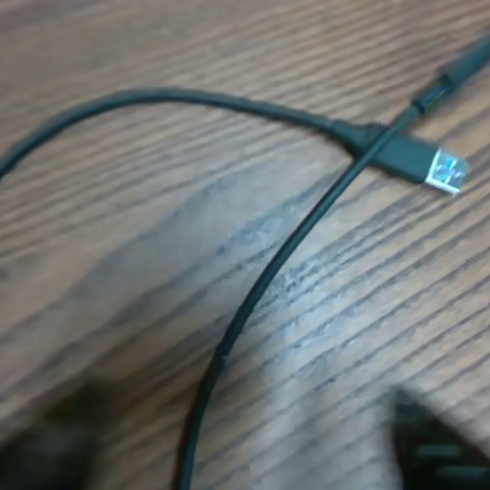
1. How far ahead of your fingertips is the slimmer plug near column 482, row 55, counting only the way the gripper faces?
0.107 meters
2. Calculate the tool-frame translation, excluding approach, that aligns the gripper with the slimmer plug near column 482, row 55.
0.086 meters right, then 0.064 meters up
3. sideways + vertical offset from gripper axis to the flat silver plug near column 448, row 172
0.070 meters right, then 0.027 meters up
